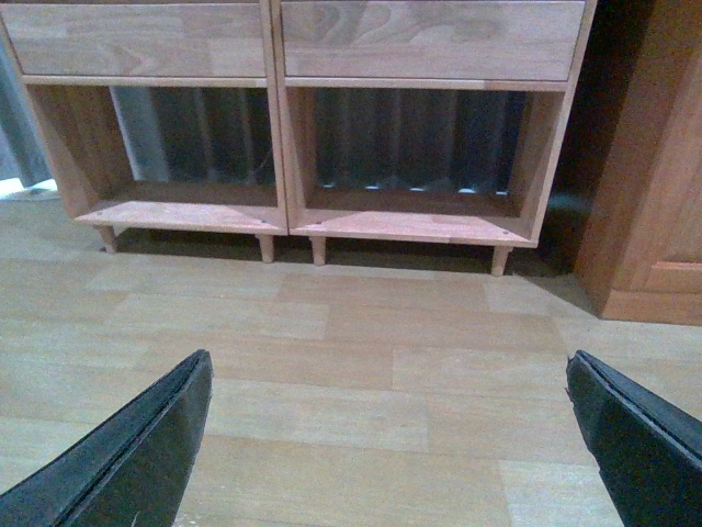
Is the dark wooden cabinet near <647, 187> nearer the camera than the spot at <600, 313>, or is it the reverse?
the dark wooden cabinet near <647, 187>

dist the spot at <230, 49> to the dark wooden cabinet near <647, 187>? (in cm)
about 84.8 centimetres

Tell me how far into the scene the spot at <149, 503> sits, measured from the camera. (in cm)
about 7.6 centimetres

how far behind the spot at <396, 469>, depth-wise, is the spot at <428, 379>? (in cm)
about 15.2 centimetres

